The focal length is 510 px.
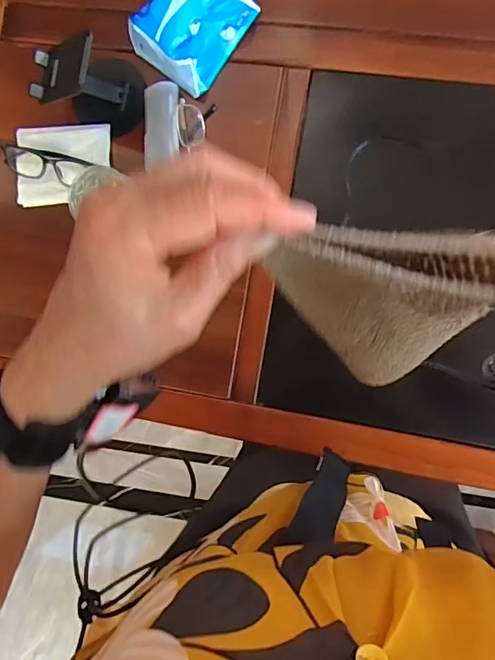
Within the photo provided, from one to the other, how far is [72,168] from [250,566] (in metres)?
0.535

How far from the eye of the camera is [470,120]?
2.696 feet

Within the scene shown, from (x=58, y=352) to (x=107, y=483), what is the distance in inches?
49.01

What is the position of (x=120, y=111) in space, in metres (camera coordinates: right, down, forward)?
(-0.152, -0.261, 0.607)

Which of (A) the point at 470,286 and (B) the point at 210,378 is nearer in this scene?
(A) the point at 470,286

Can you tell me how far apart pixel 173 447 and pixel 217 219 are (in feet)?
4.070

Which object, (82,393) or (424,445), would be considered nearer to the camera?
(82,393)

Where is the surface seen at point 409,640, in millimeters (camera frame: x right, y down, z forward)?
(67, 130, 212)

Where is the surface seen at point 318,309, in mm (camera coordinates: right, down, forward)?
(50, -15, 359)

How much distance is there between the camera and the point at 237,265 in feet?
0.804

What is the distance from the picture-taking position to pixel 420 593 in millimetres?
233

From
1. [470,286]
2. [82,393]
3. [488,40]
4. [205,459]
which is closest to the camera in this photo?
[470,286]

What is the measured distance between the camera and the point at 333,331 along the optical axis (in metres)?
0.386

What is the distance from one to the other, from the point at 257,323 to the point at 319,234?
0.375 meters

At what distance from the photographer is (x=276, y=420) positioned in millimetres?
607

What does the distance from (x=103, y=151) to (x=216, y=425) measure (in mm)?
366

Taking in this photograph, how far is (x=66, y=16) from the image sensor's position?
0.643 meters

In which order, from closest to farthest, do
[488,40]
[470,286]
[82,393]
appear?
[470,286]
[82,393]
[488,40]

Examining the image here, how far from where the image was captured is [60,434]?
10.79 inches

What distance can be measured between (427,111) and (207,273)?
752mm

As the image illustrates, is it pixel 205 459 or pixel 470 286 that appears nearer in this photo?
pixel 470 286

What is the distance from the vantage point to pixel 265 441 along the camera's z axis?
23.91 inches

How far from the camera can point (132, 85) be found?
613 millimetres
